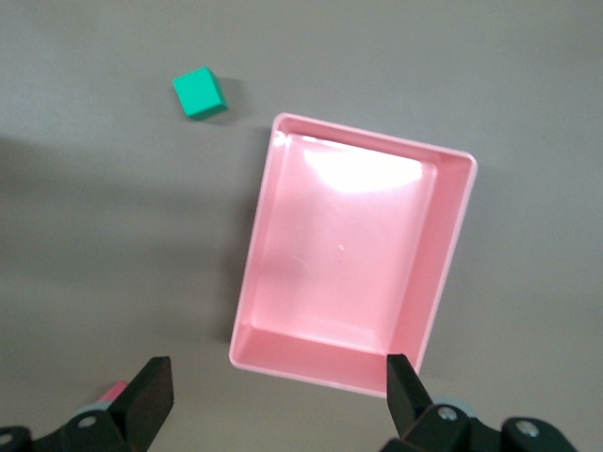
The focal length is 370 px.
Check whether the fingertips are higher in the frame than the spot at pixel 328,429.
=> Yes.
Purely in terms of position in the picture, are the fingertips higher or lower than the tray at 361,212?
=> Lower.
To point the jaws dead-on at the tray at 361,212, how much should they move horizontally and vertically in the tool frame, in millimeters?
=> 98 millimeters to the right / 39 millimeters up.
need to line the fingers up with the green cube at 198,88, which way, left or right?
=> Left.
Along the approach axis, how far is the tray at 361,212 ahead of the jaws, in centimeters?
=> Approximately 37.3 centimeters.
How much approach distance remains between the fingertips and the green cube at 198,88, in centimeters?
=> Approximately 32.6 centimeters.
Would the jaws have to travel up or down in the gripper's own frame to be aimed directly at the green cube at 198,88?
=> Up.
